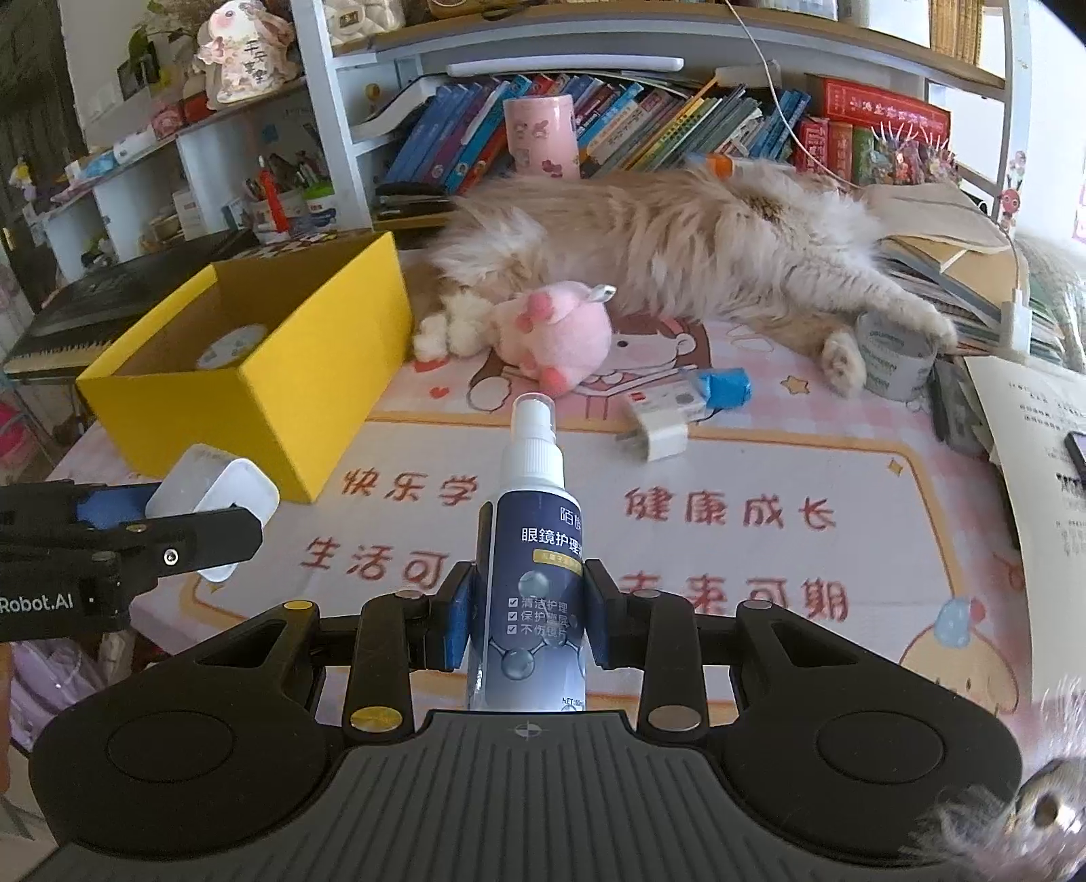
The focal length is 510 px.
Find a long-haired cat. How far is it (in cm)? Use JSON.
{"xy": [767, 246], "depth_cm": 39.2}
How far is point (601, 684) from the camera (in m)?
0.218
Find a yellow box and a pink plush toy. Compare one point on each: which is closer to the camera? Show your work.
Yellow box: at (288, 408), depth ~ 29.2 cm
Pink plush toy: at (552, 332), depth ~ 35.5 cm
Depths: 29.2 < 35.5
Closer to the camera: yellow box
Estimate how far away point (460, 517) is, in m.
0.306
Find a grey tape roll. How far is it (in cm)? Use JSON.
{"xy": [899, 356], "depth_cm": 31.5}
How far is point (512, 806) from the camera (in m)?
0.043
